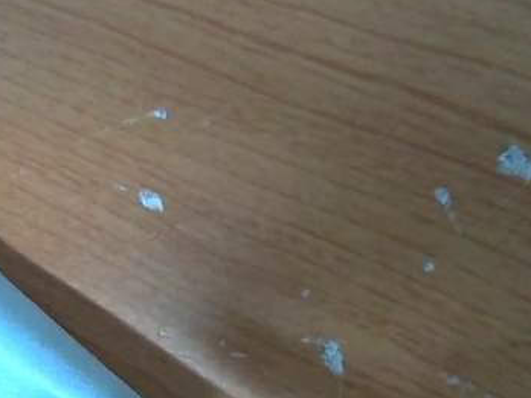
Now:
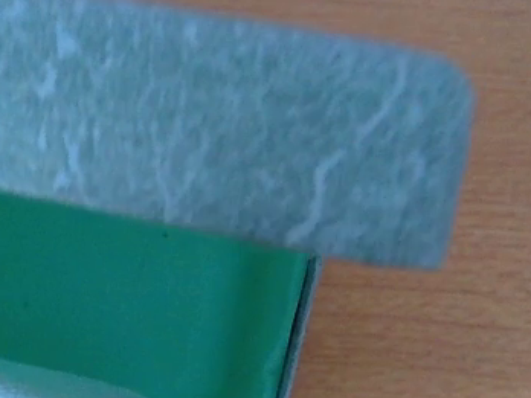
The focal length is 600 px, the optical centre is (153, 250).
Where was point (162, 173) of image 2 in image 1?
moved
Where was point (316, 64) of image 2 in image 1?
moved
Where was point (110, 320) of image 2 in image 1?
out of view
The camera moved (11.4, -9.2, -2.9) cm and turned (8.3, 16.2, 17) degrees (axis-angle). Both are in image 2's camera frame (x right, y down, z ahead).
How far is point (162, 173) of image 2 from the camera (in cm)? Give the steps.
Match in image 1: it moved, so can't triangulate
Depth ≈ 4.8 cm
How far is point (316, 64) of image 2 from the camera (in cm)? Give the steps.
Match in image 1: it moved, so can't triangulate
Depth ≈ 4.5 cm
